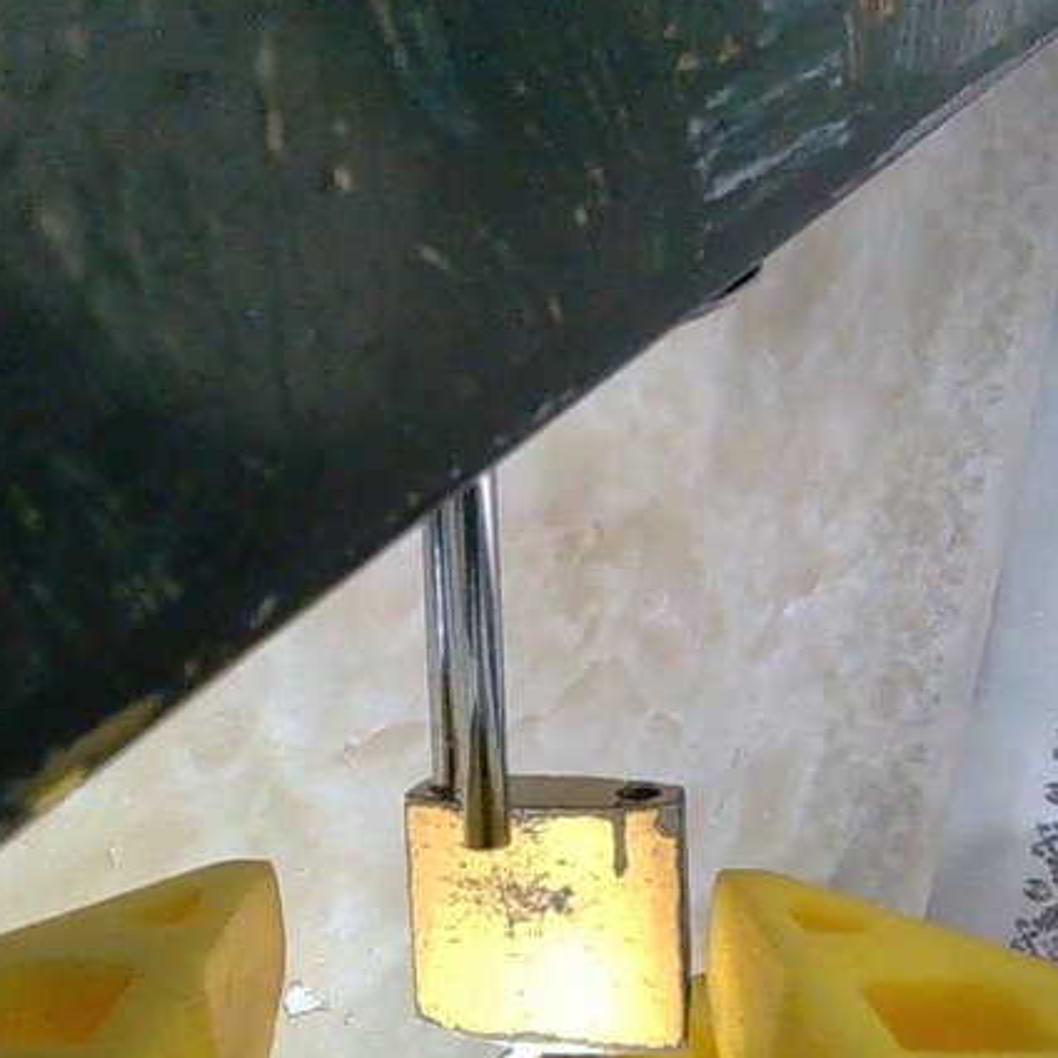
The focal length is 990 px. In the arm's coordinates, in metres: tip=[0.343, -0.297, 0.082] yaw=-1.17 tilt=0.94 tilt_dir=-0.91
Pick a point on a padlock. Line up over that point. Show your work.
Padlock: pixel (545, 879)
Spot straight below the gripper: (418, 880)
Gap right in the image ≈ 0.009 m
Gap up in the image ≈ -0.001 m
Image right, in the arm's axes = (cos(yaw), sin(yaw)) = (cos(-1.17), sin(-1.17)) = (0.390, -0.921)
Image up, in the arm's axes = (-sin(yaw), cos(yaw)) = (0.921, 0.390)
Move = gap right × image right + gap up × image up = 0.009 × (0.390, -0.921) + (-0.001) × (0.921, 0.390) = (0.003, -0.009) m
New position = tip + move = (0.343, -0.297) + (0.003, -0.009) = (0.346, -0.306) m
Distance to move = √(0.003² + (-0.009)²) = 0.009 m
Lined up before the move (within 0.02 m)? 0.009 < 0.02, so yes
